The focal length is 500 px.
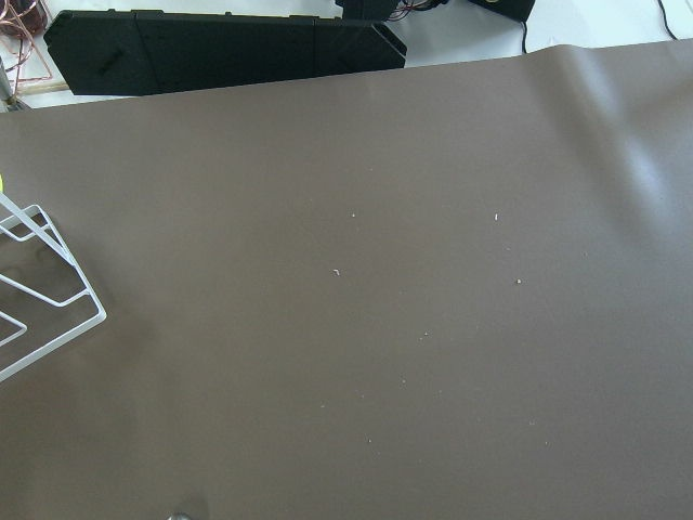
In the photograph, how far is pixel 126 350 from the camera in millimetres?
437

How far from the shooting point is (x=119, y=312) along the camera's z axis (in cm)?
44.9

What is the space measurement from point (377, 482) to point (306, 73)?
447 millimetres

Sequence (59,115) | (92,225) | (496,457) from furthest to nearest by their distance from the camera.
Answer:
1. (59,115)
2. (92,225)
3. (496,457)

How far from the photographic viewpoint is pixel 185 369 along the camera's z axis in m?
0.435

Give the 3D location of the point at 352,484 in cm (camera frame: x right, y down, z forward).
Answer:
(0.4, 18.1, 41.2)

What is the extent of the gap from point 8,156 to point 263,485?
1.324 ft

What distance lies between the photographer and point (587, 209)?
0.531 m

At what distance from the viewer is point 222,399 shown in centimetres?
42.9

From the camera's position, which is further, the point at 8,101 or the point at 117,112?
the point at 8,101

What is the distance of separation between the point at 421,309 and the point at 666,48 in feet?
1.585

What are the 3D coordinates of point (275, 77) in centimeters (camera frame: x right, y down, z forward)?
(-8.4, -21.9, 59.4)

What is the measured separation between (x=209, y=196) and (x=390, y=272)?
194mm

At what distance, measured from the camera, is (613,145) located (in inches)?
22.27

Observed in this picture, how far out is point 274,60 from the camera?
57.2cm

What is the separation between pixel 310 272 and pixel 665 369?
1.137 ft

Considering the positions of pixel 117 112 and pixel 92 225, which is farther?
pixel 117 112

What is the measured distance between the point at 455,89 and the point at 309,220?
0.238 m

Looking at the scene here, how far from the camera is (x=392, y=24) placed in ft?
2.409

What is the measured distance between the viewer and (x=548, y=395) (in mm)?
453

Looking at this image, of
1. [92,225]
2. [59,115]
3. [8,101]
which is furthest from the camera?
[8,101]

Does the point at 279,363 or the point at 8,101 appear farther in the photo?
the point at 8,101

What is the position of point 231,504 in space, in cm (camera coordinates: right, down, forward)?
(-9.2, 19.1, 39.9)
